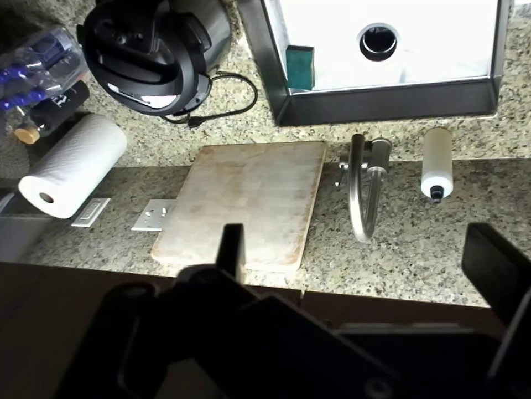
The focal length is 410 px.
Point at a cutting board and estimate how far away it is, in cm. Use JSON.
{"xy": [250, 186], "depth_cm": 103.0}
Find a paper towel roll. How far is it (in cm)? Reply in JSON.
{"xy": [56, 187], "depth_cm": 105.7}
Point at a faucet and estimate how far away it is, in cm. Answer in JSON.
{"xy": [360, 155], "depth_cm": 72.1}
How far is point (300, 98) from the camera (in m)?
1.14
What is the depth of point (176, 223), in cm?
102.4
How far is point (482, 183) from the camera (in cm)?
92.7
